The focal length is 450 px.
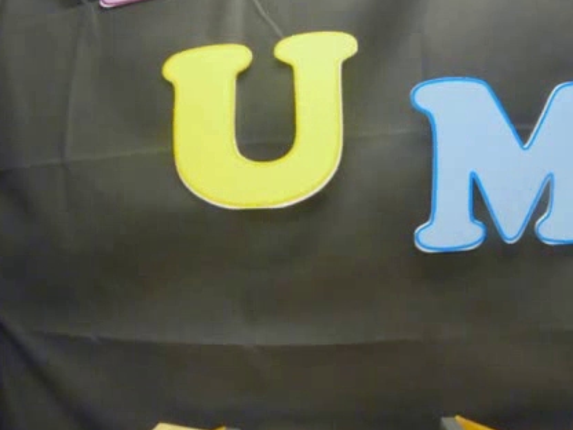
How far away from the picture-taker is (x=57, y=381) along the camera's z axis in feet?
2.993

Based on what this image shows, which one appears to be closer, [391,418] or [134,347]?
[391,418]

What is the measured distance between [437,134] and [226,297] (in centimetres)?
51.4

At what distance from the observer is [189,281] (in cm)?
82.8

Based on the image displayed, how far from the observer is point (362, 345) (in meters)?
0.774

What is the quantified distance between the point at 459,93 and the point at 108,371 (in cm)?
97.4

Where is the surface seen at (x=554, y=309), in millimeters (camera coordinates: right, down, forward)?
(494, 197, 691)

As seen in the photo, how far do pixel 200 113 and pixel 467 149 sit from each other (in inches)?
19.39

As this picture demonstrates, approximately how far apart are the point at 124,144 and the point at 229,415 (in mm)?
670

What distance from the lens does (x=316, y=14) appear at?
76.2 centimetres

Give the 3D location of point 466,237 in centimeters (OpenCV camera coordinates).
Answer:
(31.4, 4.4, 72.4)

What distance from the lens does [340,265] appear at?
2.542 ft

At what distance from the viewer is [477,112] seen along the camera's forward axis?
708 millimetres

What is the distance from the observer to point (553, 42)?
2.178 feet

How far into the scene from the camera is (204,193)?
81.0 centimetres

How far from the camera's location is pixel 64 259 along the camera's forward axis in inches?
34.50

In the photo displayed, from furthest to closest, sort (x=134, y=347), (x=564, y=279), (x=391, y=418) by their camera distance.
(x=134, y=347) → (x=391, y=418) → (x=564, y=279)

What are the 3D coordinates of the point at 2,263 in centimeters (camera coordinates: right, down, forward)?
(-70.1, 12.5, 91.4)

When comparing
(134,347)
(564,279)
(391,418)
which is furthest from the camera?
(134,347)

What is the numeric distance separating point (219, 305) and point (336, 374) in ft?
0.886

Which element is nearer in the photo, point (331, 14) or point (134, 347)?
point (331, 14)

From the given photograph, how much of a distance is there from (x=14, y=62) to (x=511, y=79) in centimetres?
111.0

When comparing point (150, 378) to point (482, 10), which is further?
point (150, 378)
